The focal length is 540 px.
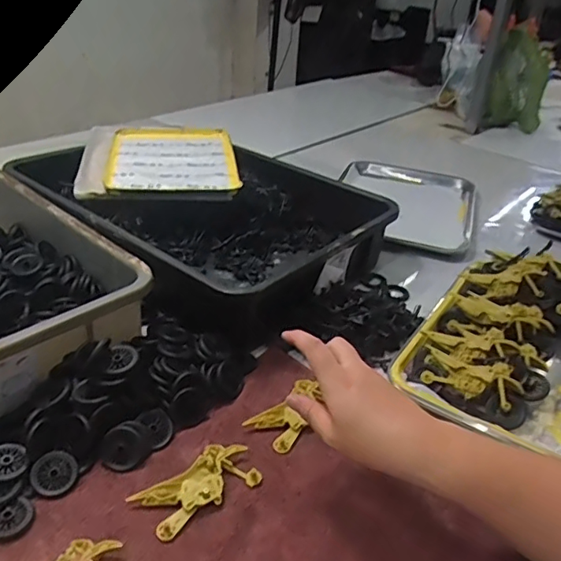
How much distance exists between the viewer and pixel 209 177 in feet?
2.763

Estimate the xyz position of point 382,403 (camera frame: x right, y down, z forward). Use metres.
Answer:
(0.076, 0.092, 0.400)

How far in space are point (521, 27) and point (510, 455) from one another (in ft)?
5.070

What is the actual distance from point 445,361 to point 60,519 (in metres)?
0.409

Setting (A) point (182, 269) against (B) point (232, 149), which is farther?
(B) point (232, 149)

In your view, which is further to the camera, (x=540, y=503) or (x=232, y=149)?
(x=232, y=149)

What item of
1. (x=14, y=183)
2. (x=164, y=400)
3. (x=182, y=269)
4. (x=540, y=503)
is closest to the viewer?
(x=540, y=503)

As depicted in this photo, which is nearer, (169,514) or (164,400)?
(169,514)

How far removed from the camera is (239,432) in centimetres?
52.1

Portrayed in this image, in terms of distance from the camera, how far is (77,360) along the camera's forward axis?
51.9cm

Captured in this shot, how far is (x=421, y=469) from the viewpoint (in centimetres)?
38.2

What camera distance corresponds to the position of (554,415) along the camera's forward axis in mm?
577

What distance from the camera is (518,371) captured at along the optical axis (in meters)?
0.589

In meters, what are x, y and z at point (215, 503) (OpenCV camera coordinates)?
(-0.055, 0.187, 0.450)

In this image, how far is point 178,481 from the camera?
0.461m

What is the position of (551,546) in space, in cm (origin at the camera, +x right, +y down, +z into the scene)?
(19.2, 18.8, 37.9)

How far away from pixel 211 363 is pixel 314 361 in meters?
0.171

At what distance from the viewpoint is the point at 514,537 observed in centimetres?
38.3

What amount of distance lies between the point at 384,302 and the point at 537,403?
0.677 ft

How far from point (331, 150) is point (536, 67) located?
2.267 ft

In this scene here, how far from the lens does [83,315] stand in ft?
1.756

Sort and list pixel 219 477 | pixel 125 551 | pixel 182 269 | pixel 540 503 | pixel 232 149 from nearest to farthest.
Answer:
pixel 540 503, pixel 125 551, pixel 219 477, pixel 182 269, pixel 232 149

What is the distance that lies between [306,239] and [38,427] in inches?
20.53
